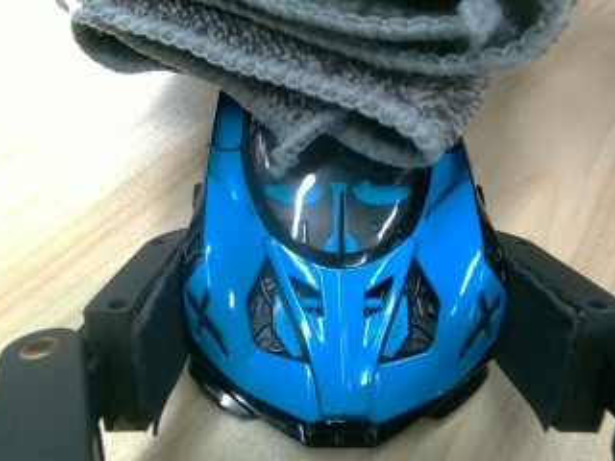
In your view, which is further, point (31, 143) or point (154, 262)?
point (31, 143)

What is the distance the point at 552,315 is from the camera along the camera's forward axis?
0.224 ft

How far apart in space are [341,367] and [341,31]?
0.183ft

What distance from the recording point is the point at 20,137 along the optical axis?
0.435ft

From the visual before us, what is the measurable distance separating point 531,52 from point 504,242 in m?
0.036

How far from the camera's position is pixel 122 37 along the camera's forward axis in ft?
0.269

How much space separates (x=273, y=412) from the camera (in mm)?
73

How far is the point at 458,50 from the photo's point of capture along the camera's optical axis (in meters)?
0.073

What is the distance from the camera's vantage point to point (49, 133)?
134 mm

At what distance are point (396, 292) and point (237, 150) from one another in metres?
0.045

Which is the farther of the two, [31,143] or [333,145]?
[31,143]

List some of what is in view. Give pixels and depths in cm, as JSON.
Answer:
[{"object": "grey cloth", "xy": [337, 66], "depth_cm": 7.1}, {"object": "blue toy car", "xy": [343, 296], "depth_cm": 7.5}]

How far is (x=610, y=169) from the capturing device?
0.135m

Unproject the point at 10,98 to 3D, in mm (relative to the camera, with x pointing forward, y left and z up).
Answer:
(141, 105, 46)

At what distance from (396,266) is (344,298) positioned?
12mm

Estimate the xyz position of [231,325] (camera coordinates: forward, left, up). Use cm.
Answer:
(7.5, 1.4, -1.7)

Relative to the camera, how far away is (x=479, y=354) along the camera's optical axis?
78 mm
